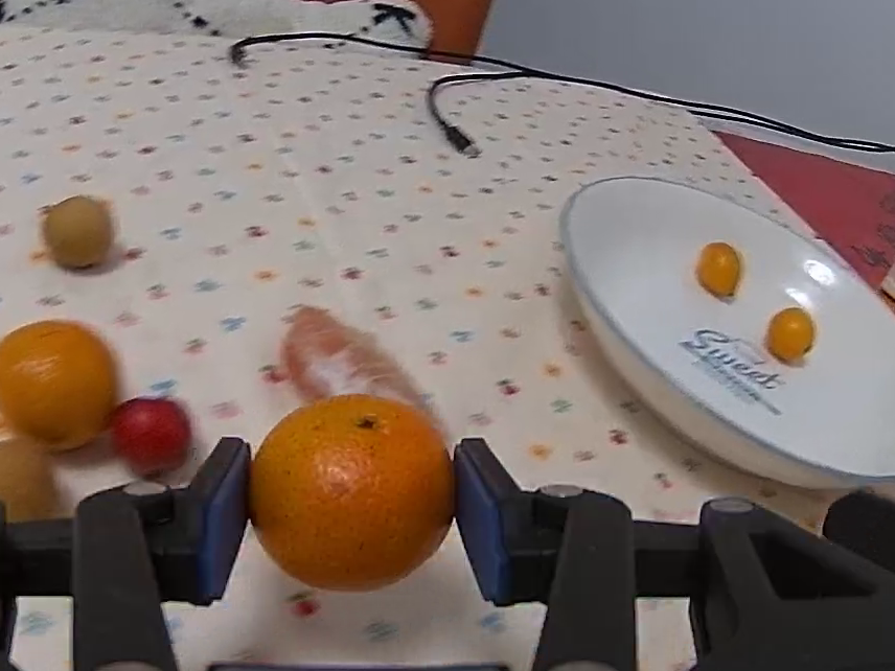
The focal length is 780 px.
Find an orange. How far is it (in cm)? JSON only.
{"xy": [351, 491], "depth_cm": 13.3}
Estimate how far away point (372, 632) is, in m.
0.186
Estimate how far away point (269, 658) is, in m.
0.173
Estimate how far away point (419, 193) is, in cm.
38.6
